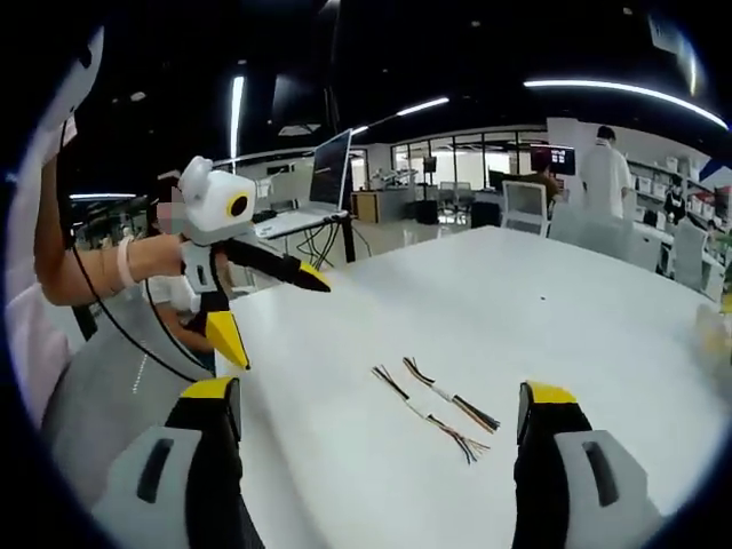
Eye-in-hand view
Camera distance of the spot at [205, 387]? 3.1in
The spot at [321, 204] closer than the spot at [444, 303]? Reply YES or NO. NO
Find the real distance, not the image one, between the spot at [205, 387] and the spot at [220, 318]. 4.6in
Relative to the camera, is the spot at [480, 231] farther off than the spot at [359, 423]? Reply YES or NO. YES
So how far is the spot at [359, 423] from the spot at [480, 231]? 39.2in
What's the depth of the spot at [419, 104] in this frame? 151.4in
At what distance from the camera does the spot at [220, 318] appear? 7.0in
